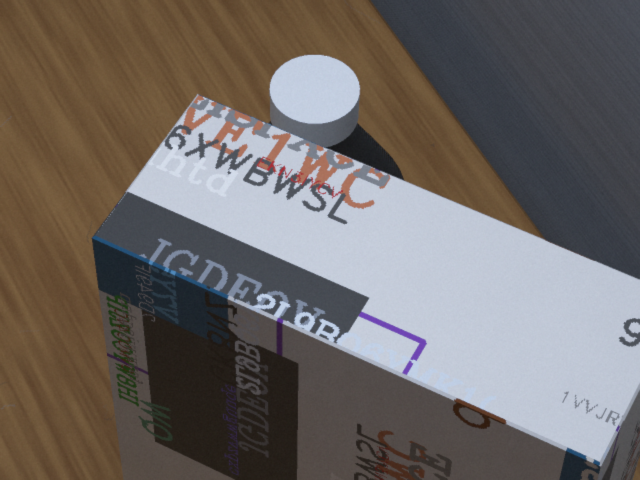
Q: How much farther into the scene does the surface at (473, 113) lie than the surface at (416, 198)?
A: 363 millimeters behind.
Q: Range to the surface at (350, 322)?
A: That's 577 millimeters.
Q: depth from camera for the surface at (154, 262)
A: The camera is 588 millimeters from the surface at (154, 262).
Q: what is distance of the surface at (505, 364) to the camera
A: Around 569 millimeters.
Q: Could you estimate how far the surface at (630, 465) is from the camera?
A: Somewhere near 641 millimeters.
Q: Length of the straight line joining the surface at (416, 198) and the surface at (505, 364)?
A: It comes to 64 millimeters.
